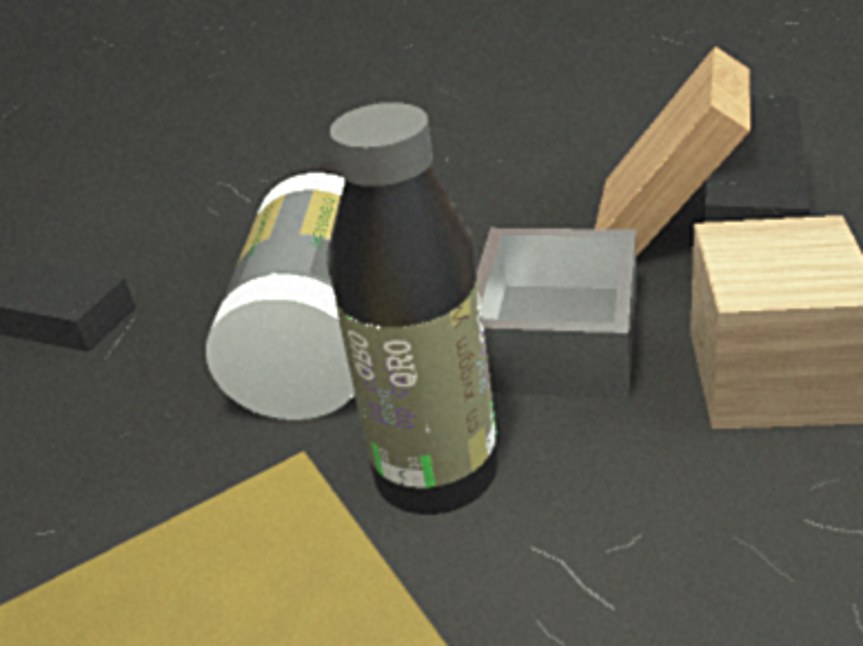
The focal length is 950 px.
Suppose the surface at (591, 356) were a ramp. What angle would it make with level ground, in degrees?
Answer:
90
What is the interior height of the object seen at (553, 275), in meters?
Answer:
0.029
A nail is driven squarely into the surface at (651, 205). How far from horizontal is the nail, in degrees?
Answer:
0
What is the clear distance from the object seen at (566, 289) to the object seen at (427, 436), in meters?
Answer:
0.019
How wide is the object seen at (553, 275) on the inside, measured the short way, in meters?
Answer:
0.055
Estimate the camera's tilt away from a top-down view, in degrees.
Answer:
53
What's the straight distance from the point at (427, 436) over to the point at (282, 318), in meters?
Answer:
0.081
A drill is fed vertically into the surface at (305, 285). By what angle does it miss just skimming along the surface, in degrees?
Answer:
68
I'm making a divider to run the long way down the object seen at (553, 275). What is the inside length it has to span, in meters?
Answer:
0.063
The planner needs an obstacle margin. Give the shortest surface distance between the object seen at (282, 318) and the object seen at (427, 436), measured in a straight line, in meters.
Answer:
0.016
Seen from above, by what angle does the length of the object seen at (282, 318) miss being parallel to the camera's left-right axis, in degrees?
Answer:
87
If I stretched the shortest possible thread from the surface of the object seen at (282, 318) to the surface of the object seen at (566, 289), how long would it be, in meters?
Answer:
0.039
